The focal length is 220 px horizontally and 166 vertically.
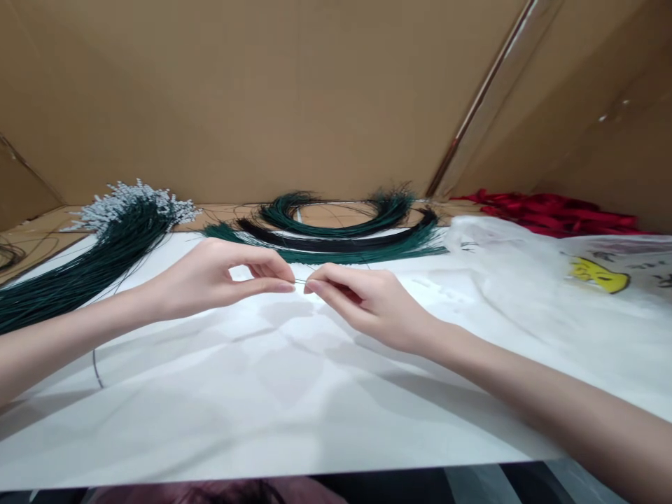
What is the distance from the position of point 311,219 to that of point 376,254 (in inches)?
7.62

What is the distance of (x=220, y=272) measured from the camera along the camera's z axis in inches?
5.64

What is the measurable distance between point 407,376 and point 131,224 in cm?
50.2

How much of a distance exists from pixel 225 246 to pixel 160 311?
73 millimetres

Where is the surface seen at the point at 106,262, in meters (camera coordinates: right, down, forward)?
(-0.327, 0.020, 0.256)

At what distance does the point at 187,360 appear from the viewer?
0.190m

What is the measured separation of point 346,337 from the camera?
24.5 cm

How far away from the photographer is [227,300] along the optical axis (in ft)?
0.482

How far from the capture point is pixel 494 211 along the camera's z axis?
0.600 m

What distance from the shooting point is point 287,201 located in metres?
0.500

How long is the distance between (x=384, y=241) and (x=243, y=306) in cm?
29.3

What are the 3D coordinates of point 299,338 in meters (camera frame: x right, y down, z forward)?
(-0.040, 0.126, 0.233)

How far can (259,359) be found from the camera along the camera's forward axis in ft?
0.669

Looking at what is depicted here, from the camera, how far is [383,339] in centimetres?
17.2

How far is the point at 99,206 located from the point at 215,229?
23.4 centimetres

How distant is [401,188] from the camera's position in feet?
1.901

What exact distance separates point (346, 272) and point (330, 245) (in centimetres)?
22.6

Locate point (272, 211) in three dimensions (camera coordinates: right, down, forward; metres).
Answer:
(-0.141, -0.117, 0.465)
